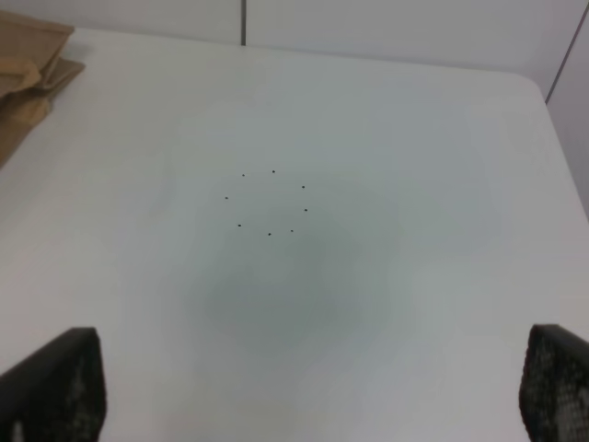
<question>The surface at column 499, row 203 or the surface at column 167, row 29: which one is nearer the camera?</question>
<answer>The surface at column 499, row 203.</answer>
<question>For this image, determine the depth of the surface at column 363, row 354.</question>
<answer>425mm.</answer>
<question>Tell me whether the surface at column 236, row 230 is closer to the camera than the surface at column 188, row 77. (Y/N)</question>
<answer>Y.</answer>
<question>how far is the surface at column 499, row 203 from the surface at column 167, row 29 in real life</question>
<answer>458mm.</answer>
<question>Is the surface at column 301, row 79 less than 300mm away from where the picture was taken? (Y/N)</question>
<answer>N.</answer>
